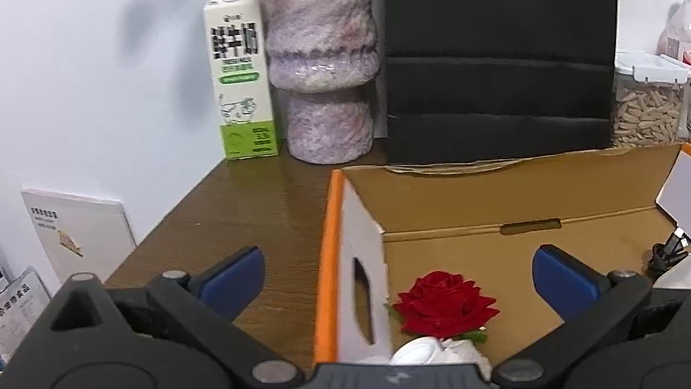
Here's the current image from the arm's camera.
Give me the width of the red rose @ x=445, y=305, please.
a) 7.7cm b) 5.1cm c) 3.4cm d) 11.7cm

b) 5.1cm

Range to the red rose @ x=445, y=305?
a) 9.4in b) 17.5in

a) 9.4in

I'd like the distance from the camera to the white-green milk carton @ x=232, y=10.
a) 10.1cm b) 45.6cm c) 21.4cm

b) 45.6cm

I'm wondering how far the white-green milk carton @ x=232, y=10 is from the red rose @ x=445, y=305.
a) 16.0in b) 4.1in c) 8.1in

a) 16.0in

